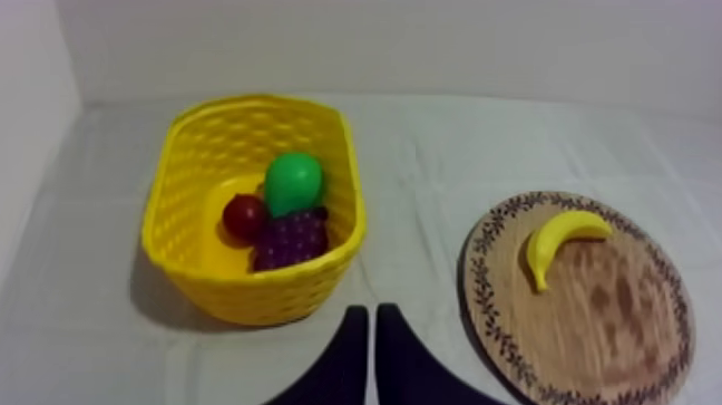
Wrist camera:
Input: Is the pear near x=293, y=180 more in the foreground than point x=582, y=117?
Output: Yep
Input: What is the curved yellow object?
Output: A toy banana
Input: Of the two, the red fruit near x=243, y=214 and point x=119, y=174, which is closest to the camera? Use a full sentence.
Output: Between the red fruit near x=243, y=214 and point x=119, y=174, the one more in the foreground is the red fruit near x=243, y=214.
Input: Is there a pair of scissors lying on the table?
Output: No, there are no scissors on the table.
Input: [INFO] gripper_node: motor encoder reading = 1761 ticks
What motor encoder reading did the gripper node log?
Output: 1761 ticks
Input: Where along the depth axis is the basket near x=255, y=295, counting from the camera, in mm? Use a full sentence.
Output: Relative to the camera, the basket near x=255, y=295 sits at a depth of 312 millimeters.
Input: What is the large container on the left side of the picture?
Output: It is a yellow basket.
